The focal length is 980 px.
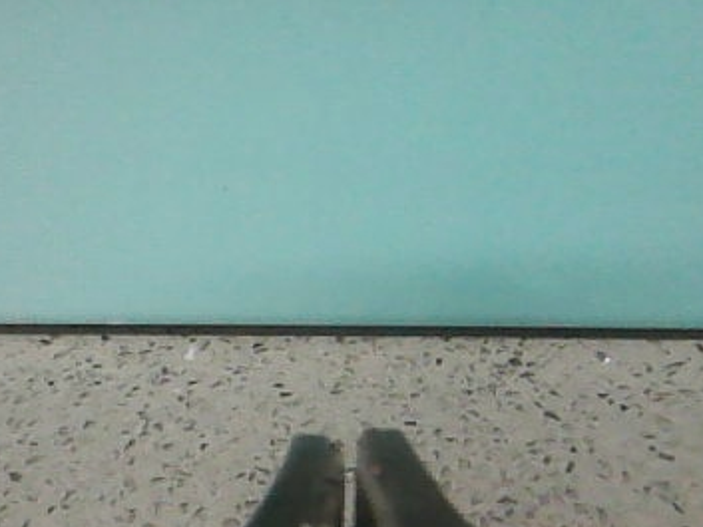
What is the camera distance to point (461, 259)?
203 millimetres

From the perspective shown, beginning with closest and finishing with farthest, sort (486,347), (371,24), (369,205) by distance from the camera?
1. (371,24)
2. (369,205)
3. (486,347)

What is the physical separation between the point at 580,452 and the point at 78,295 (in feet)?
0.366

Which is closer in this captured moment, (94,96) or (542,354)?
(94,96)

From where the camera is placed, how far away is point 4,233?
0.674 feet

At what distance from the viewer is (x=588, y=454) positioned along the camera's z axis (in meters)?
0.191

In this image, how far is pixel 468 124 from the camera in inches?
7.14

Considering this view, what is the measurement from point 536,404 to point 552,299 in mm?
23

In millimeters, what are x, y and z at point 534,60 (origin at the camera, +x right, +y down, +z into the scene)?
(32, -35, 172)

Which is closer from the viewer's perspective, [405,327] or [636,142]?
[636,142]

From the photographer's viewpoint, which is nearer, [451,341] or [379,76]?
[379,76]

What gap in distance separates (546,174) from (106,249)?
0.092 m

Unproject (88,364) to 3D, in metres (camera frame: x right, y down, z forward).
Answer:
(-0.058, 0.023, 0.217)

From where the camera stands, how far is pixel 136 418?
20.3 cm

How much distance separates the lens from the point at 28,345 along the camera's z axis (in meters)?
0.223

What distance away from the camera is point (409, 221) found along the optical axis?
19.7cm

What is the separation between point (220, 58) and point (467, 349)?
0.278 feet

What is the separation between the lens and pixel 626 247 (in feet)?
0.650

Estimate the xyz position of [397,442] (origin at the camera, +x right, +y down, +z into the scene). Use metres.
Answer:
(0.005, 0.020, 0.110)

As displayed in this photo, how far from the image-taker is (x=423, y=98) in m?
0.179

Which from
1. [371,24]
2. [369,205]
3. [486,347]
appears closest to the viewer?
[371,24]

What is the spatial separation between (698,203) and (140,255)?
11.3 cm

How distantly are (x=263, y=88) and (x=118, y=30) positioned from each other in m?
0.027
